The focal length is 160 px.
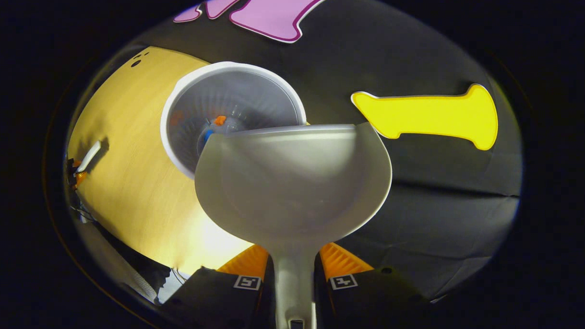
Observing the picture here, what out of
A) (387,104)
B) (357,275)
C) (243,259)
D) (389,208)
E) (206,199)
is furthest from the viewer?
(389,208)

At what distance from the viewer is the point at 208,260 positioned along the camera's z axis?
289mm

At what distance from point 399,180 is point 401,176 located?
3.0 centimetres

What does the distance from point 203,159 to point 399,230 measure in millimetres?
614

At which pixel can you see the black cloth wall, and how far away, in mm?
(417, 196), 390 mm

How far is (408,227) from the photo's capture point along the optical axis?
385mm

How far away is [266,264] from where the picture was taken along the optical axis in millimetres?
86

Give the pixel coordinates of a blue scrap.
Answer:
(208, 135)

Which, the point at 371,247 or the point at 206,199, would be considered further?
the point at 371,247

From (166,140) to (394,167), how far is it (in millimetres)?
551

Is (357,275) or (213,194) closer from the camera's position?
(357,275)

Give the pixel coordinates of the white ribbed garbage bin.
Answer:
(230, 112)

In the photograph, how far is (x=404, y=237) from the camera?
1.257 feet

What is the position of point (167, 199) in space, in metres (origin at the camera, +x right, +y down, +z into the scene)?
(-0.296, 0.088, 0.262)

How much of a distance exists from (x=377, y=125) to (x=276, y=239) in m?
0.320

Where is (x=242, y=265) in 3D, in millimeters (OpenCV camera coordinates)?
(-36, 80, 81)

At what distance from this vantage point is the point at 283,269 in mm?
83

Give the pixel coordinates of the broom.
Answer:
(86,160)

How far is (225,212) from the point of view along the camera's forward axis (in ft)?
0.456

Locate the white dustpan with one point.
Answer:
[292,182]

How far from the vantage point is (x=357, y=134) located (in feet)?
0.584

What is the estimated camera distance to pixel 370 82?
0.197 metres
